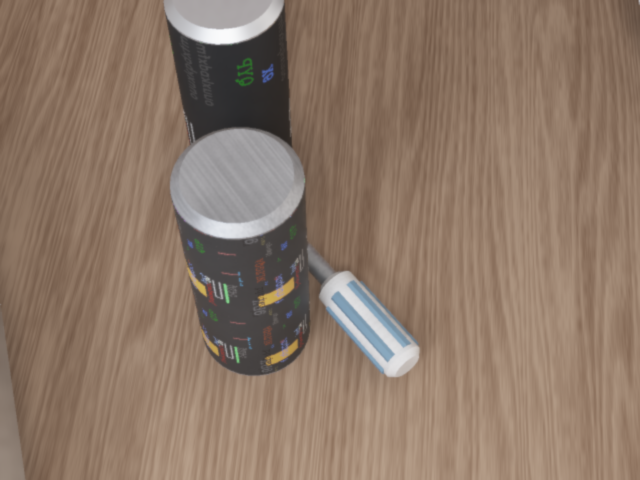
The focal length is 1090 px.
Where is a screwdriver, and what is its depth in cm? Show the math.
Location: (364, 318)
Endpoints: (338, 323), (371, 292)
Span in the image = √((371 - 338)² + (323 - 292)²) = 45 px
True span ≈ 2.2 cm
Depth = focal length · true span / span in the image = 1090 · 2.2 / 45 = 53.3 cm
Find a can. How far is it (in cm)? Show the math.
Location: (245, 247)
Endpoints: (184, 253), (307, 249)
Span in the image = √((307 - 184)² + (253 - 249)²) = 123 px
True span ≈ 5.1 cm
Depth = focal length · true span / span in the image = 1090 · 5.1 / 123 = 45.2 cm
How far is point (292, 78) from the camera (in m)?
0.624
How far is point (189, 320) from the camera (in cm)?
54.3
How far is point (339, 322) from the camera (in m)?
0.529
